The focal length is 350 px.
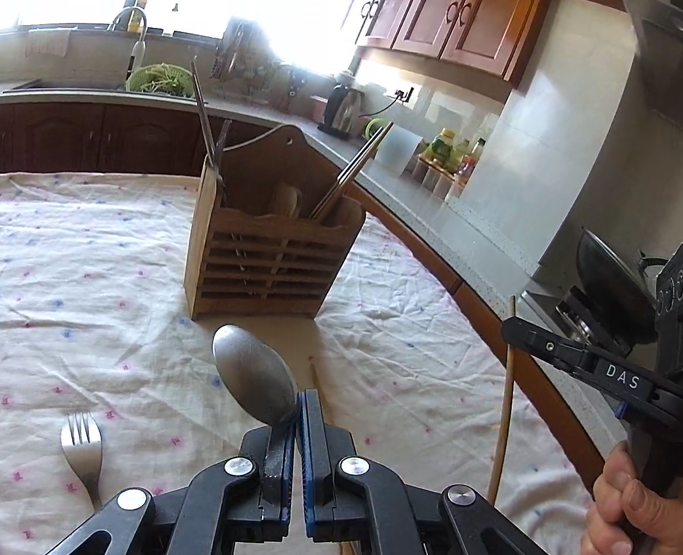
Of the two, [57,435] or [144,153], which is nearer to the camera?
[57,435]

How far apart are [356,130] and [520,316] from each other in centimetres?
115.3

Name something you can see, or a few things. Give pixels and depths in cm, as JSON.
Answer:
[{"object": "tablecloth", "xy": [1, 336], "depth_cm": 17.6}, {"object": "spoon", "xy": [256, 375], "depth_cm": 9.6}]

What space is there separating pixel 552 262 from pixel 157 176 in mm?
925

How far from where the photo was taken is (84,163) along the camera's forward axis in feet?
2.992

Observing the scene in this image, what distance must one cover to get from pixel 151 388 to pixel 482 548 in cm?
24.5

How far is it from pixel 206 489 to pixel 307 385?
0.781 feet

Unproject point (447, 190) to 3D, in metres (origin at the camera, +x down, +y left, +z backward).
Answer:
(-0.293, -0.358, -1.095)

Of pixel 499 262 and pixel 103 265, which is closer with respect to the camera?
pixel 103 265

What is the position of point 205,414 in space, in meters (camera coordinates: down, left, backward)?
(0.100, 0.098, -0.225)

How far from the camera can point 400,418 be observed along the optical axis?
31.0cm

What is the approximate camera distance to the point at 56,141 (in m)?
0.806

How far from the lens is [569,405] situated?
0.427 m

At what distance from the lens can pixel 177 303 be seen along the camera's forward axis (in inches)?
12.10

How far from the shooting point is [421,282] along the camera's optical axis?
0.580m

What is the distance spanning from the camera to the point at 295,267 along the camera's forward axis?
1.077ft

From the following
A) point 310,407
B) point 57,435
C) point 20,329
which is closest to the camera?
point 310,407

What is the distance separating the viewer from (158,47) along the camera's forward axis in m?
1.177
